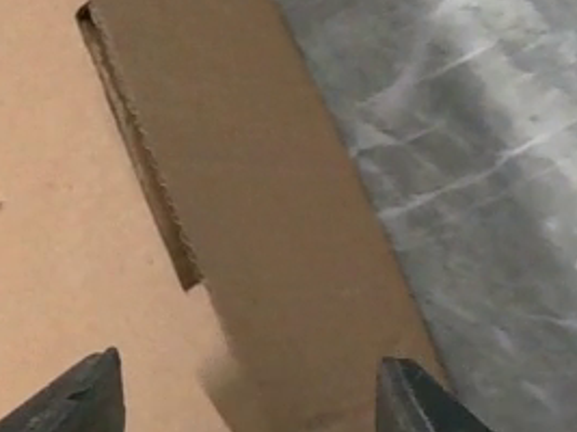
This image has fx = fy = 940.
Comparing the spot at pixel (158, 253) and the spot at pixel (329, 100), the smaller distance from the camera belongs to the spot at pixel (158, 253).
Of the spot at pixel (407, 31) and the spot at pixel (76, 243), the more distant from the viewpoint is the spot at pixel (407, 31).
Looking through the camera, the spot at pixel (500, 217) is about 195 mm away.
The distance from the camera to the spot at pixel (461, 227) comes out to 200 mm.
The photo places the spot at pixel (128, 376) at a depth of 170 mm.
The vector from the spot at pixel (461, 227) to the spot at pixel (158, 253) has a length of 69 mm.
